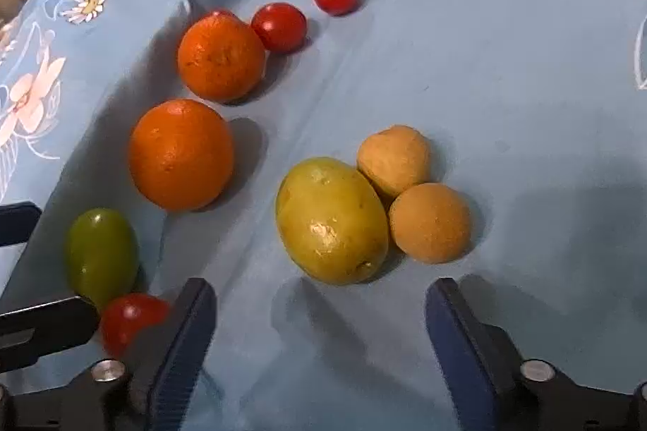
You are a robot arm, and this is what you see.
Query: A sideways reach starts at the yellow-green fruit at column 331, row 223 and ends at the green fruit at column 101, row 248. Which image direction is that, left or right?
Result: left
Query: If the green fruit at column 101, row 248 and the yellow-green fruit at column 331, row 223 traded places in a tray, with the green fruit at column 101, row 248 moving to where the yellow-green fruit at column 331, row 223 is, which way in the image would the green fruit at column 101, row 248 move, left or right?
Result: right
Query: After mirroring the image left-to-right, is the light blue flowered cloth at column 606, row 15 on the right or left side?
Result: left
